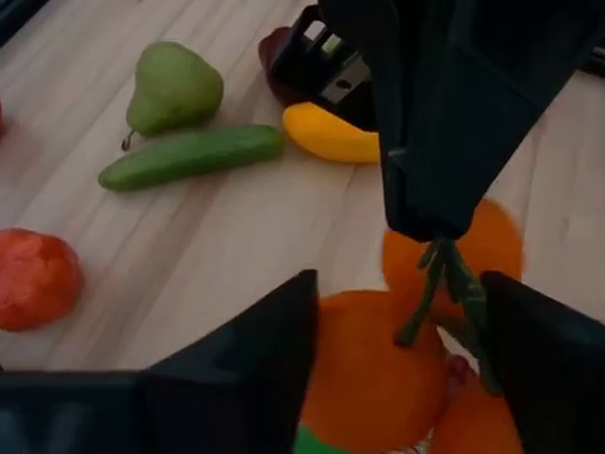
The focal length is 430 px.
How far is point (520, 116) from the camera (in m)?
0.095
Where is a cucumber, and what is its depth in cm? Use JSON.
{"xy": [207, 150], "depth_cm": 39.0}
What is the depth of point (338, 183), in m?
0.431
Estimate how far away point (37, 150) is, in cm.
40.0
